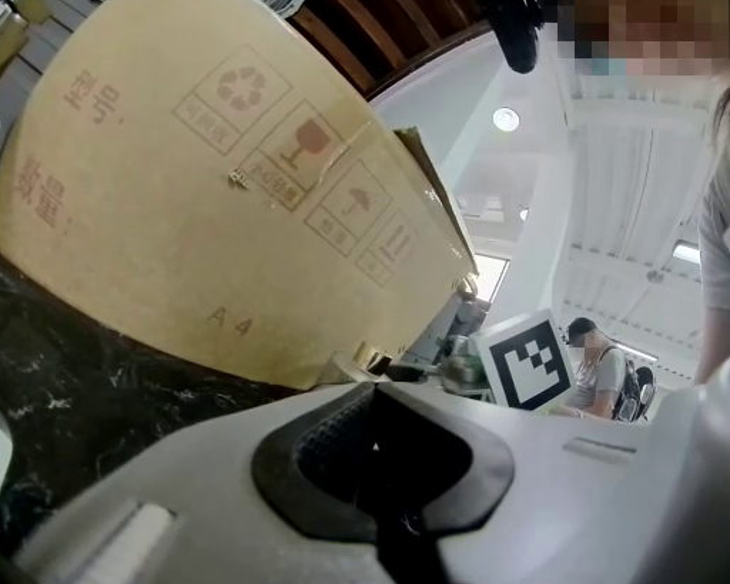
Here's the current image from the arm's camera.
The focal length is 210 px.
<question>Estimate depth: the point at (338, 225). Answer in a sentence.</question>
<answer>The estimated depth of the point at (338, 225) from the camera is 0.179 m.</answer>
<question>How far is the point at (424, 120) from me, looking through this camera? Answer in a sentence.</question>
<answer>From where the picture was taken, the point at (424, 120) is about 0.796 m away.</answer>
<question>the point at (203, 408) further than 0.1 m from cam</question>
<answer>yes</answer>
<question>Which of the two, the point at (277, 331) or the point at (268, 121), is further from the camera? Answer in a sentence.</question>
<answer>Comparing how far the point at (277, 331) and the point at (268, 121) are from the camera, the farther is the point at (277, 331).</answer>
